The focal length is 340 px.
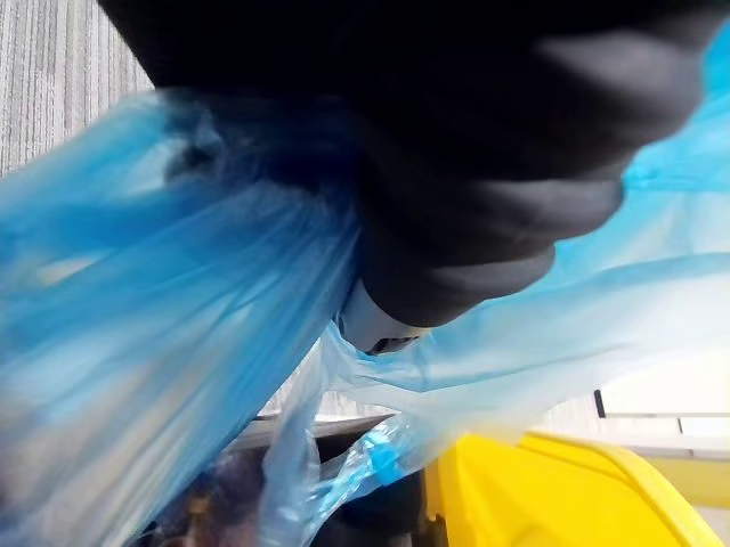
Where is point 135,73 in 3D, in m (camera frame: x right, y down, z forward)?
(-0.455, -0.402, 0.659)

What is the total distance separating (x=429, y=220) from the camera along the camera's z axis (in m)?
0.062

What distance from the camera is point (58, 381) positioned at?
0.255 feet

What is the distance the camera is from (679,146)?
16.0cm

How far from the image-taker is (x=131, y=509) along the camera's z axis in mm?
87

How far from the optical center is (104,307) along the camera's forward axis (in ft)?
0.269

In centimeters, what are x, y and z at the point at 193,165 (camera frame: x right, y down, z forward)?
(-4.1, -2.7, 7.8)

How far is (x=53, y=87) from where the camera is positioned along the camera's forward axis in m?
0.564

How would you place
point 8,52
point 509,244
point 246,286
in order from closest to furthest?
point 509,244 < point 246,286 < point 8,52

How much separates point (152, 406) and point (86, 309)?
1.08 inches

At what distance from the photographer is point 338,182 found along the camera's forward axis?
8.0cm

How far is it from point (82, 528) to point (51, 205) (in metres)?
0.076

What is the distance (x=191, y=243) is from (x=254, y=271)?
1.6 centimetres

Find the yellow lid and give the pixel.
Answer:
[548,490]

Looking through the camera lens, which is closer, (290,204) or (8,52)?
(290,204)

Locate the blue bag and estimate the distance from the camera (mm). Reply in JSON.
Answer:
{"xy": [172, 286], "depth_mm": 84}

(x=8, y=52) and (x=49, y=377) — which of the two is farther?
(x=8, y=52)

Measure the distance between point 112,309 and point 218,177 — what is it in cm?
4.0

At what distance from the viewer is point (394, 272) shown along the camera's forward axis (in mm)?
76
